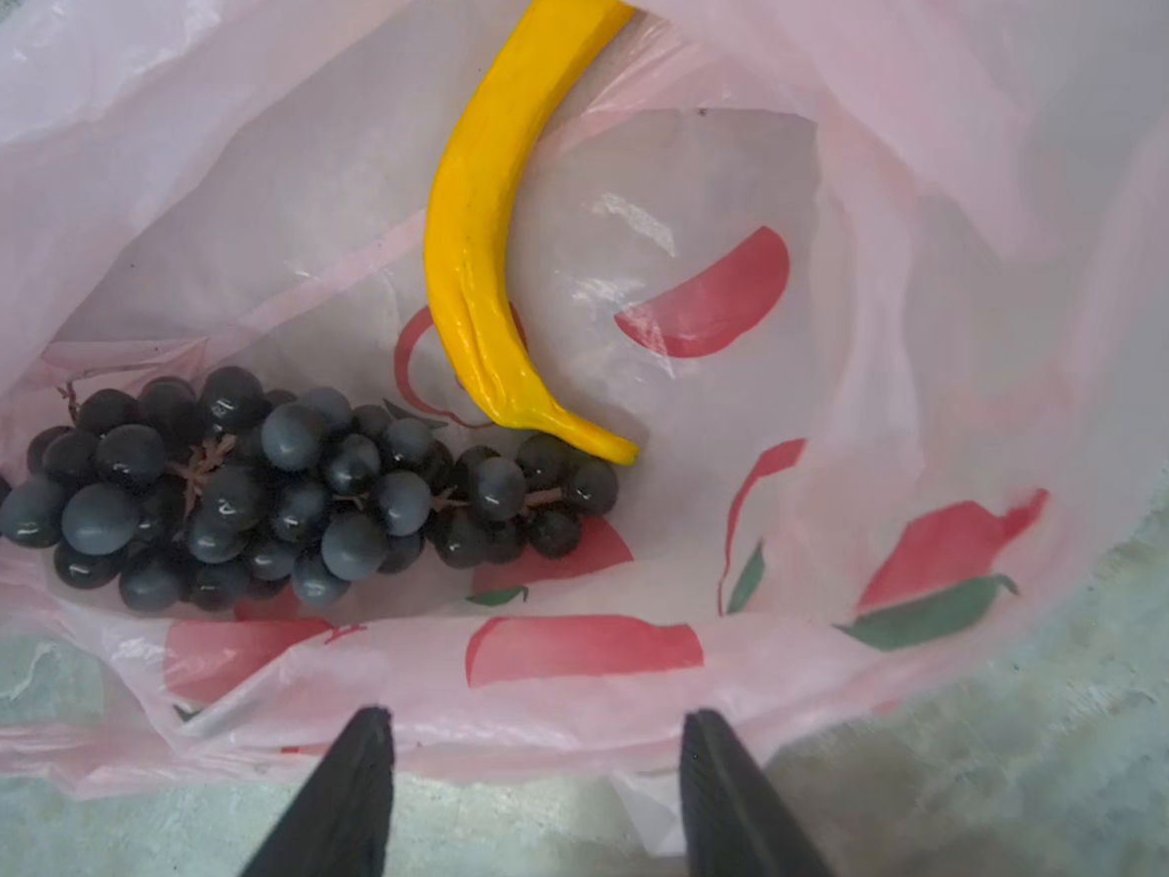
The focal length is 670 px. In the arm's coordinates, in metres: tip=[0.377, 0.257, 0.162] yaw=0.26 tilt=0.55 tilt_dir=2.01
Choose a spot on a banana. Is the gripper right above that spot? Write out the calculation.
Banana: at (470, 211)
Going straight down, the gripper lands at: (570, 556)
Offset right in the image ≈ -0.032 m
Offset up in the image ≈ 0.107 m
Image right, in the arm's axes = (cos(yaw), sin(yaw)) = (cos(0.26), sin(0.26)) = (0.966, 0.257)
Image up, in the arm's axes = (-sin(yaw), cos(yaw)) = (-0.257, 0.966)
Move = offset right · image right + offset up · image up = -0.032 · (0.966, 0.257) + 0.107 · (-0.257, 0.966) = (-0.058, 0.095) m
Goal = tip + move = (0.377, 0.257) + (-0.058, 0.095) = (0.319, 0.352) m
Length of the move = √((-0.058)² + 0.095²) = 0.111 m
Lined up (within 0.02 m)? 0.111 ≥ 0.02, so no
